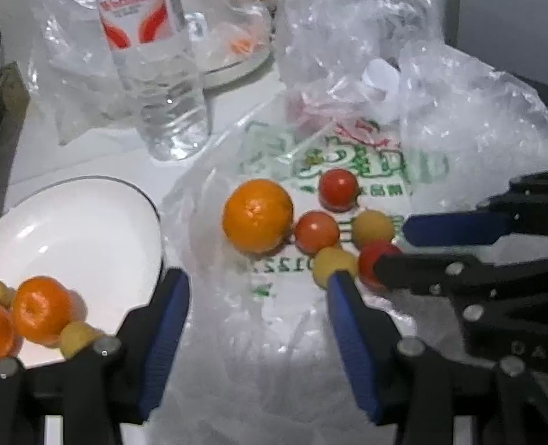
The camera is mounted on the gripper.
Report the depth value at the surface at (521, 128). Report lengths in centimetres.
21.8 cm.

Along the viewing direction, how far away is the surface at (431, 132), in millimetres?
265 mm.

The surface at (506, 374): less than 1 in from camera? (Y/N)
N.

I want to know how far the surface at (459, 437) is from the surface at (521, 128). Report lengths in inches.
8.6 in.

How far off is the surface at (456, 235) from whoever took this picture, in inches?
6.6 in.

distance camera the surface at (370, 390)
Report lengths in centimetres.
7.4 cm.

